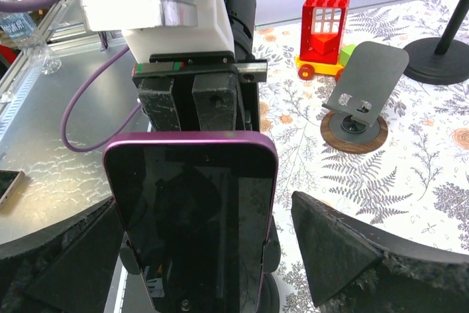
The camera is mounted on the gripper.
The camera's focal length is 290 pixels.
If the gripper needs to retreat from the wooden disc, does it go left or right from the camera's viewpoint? Left.
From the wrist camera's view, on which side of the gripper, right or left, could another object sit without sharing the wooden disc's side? Left.
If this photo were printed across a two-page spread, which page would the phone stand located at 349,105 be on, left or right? Right.
